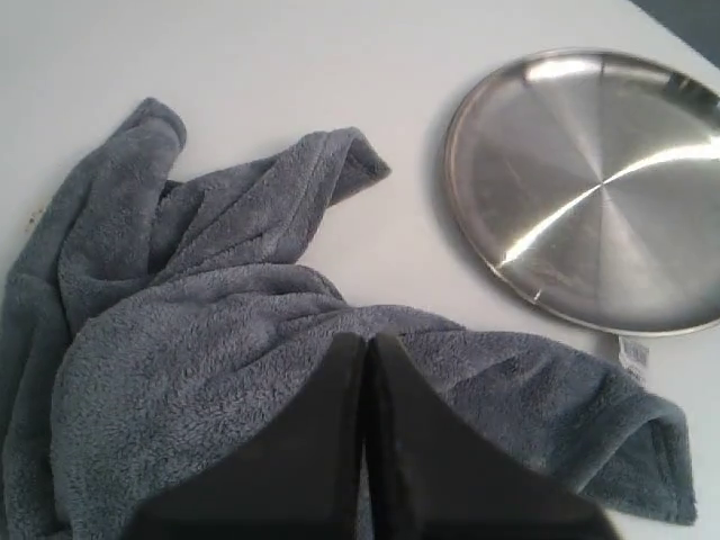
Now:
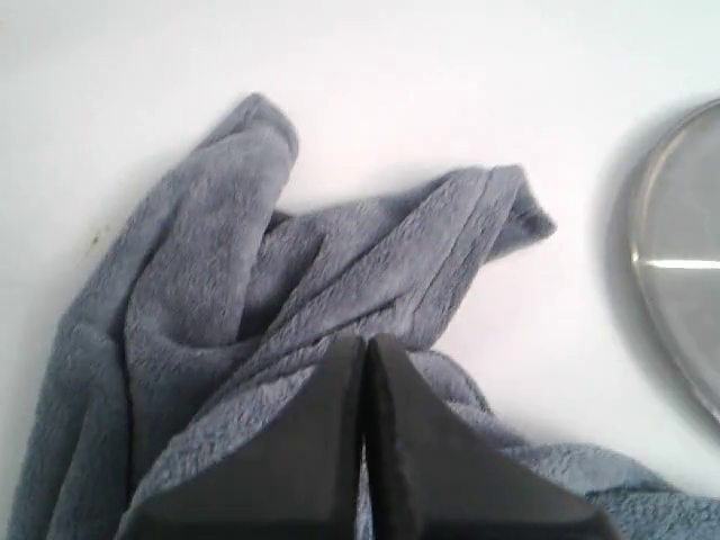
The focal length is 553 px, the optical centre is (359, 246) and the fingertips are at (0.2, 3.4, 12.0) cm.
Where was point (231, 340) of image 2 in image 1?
[140, 274]
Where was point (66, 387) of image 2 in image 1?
[18, 316]
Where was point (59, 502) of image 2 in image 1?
[19, 390]
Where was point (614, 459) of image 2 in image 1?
[420, 314]
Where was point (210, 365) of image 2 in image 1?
[125, 289]
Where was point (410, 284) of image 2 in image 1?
[276, 219]
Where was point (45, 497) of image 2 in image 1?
[7, 389]
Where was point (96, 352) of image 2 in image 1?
[37, 293]
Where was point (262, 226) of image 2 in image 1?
[157, 191]
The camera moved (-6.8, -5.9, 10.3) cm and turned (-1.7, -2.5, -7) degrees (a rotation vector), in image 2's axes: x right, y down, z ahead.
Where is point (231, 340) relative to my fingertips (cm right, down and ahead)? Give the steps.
Match in image 1: (140, 274)
Lens distortion: small
With the camera's turn undone = (140, 274) rotated by (1.7, 2.5, 7) degrees = (167, 232)
Disparity in y = 232 - 340 = -108 px
Pixels from centre = 232 - 246 = -14 px
Depth = (focal length * move down - pixels from centre * move ahead) / disparity = (553 * (-5.9) - (-14) * 10.3) / (-108) = (-3262.7 - (-144.2)) / (-108) = -3118.5 / (-108) = 28.9 cm
Right of the camera = (x - centre x) * depth / focal length = (231 - 359) * 28.9 / 553 = -6.7 cm
Down from the camera = (y - centre y) * depth / focal length = (340 - 246) * 28.9 / 553 = 4.9 cm
Offset = (right, down, depth) - fingertips = (-6.7, 4.9, 28.9) - (0.2, 3.4, 12.0) = (-6.9, 1.5, 16.9) cm
Between the fingers? no
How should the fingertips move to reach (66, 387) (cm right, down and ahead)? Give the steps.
Match in image 1: (18, 316)
Lens distortion: small
With the camera's turn undone = (18, 316) rotated by (1.7, 2.5, 7) degrees = (46, 258)
Disparity in y = 258 - 387 = -129 px
Pixels from centre = 258 - 246 = 12 px
Depth = (focal length * move down - pixels from centre * move ahead) / disparity = (553 * (-5.9) - 12 * 10.3) / (-129) = (-3262.7 - 123.6) / (-129) = -3386.3 / (-129) = 26.3 cm
Right of the camera ≈ -13.8 cm
Down from the camera ≈ 6.6 cm
Offset = (right, down, depth) - fingertips = (-13.8, 6.6, 26.3) - (0.2, 3.4, 12.0) = (-14.0, 3.2, 14.3) cm
Between the fingers? no
